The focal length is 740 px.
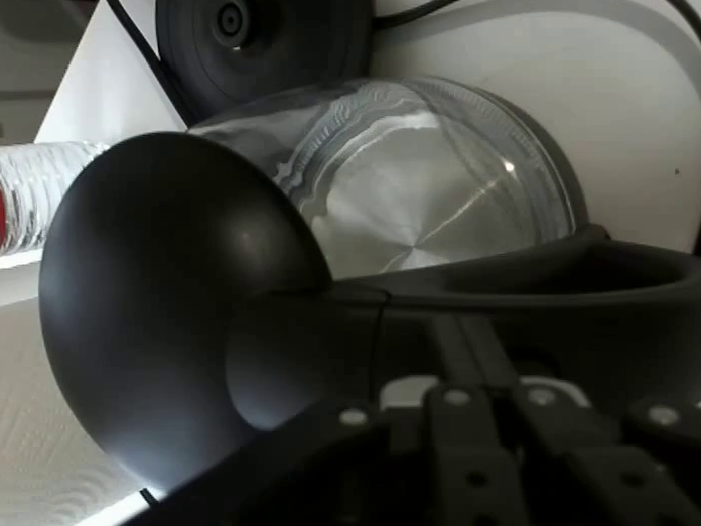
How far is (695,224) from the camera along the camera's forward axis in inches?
12.48

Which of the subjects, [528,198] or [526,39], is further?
[526,39]

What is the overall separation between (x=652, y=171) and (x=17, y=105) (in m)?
1.552

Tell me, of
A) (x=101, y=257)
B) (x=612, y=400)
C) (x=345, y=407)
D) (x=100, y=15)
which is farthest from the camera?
(x=100, y=15)

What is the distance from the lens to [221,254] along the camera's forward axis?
196 millimetres

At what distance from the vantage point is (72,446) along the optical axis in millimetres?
369

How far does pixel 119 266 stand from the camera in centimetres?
20.7

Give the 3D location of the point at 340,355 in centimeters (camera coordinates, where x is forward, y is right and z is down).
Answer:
(17.7, -0.2, 2.2)

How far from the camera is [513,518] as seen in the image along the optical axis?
9.0 centimetres

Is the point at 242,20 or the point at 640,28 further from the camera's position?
the point at 242,20

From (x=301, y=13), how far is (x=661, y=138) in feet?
0.615

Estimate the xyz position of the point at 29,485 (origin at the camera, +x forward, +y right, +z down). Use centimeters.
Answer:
(34.9, -15.5, 10.7)

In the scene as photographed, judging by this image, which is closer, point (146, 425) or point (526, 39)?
point (146, 425)

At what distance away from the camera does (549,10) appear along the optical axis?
33.5 centimetres

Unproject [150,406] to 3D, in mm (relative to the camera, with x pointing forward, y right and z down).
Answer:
(209, -57, 41)

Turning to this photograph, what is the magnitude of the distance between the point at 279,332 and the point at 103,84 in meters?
0.400

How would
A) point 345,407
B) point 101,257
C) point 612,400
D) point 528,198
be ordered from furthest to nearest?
point 528,198
point 101,257
point 612,400
point 345,407

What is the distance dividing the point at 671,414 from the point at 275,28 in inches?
12.93

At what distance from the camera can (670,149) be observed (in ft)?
1.042

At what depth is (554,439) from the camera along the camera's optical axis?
0.373ft

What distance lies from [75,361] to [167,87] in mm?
284

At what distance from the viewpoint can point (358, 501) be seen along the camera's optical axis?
121 mm

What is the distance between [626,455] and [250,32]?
13.62 inches
